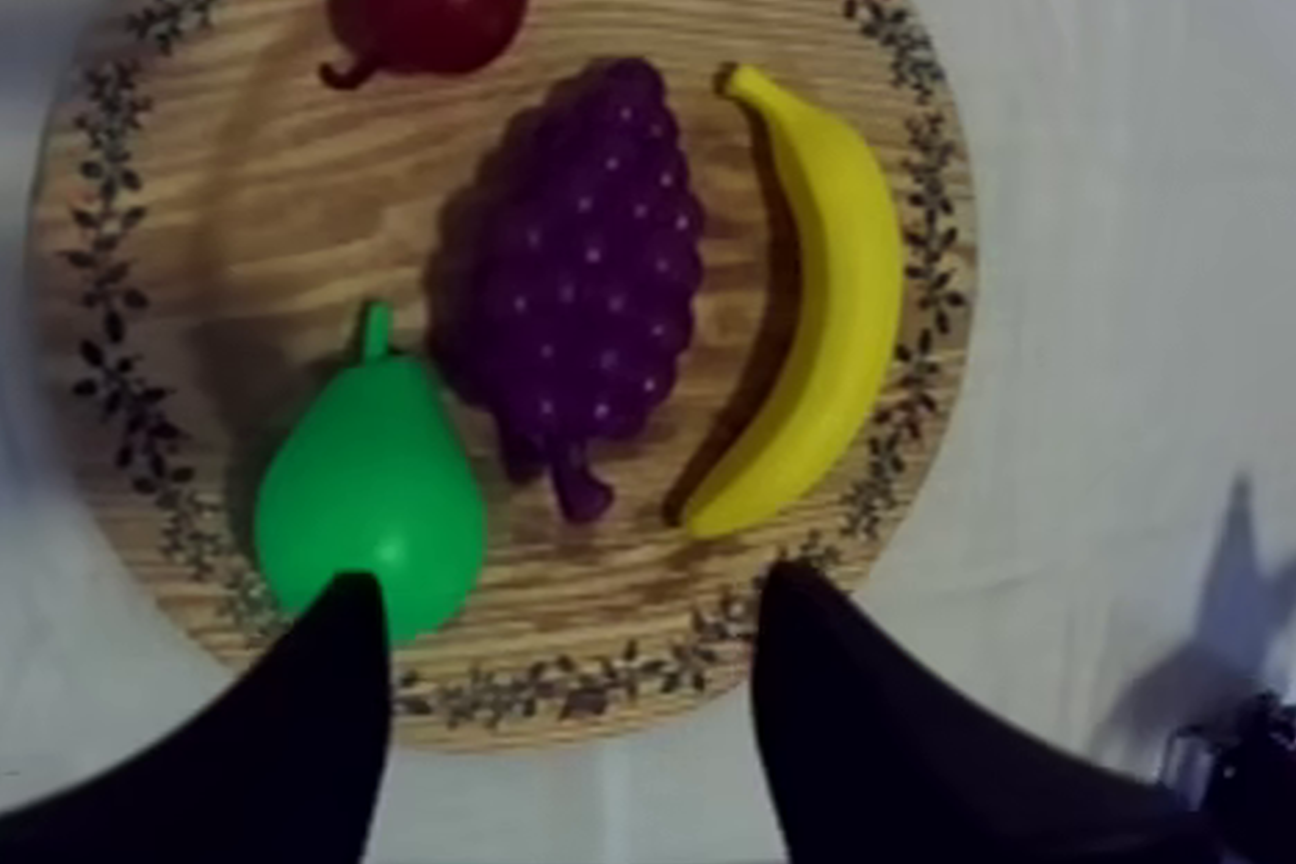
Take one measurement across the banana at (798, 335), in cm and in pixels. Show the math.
True size: about 13.7 cm
Endpoints: (782, 507), (821, 108)
Size in the image = sqrt((821 - 782)^2 + (507 - 108)^2) = 401 px
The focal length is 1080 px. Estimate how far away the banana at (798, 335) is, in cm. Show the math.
Distance = focal length * true size / size in the image = 1080 * 13.7 / 401 = 36.9 cm
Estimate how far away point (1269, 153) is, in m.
0.47
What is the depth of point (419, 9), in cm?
28.0
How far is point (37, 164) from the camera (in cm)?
28.9
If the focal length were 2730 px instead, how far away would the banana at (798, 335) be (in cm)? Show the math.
Distance = focal length * true size / size in the image = 2730 * 13.7 / 401 = 93.3 cm
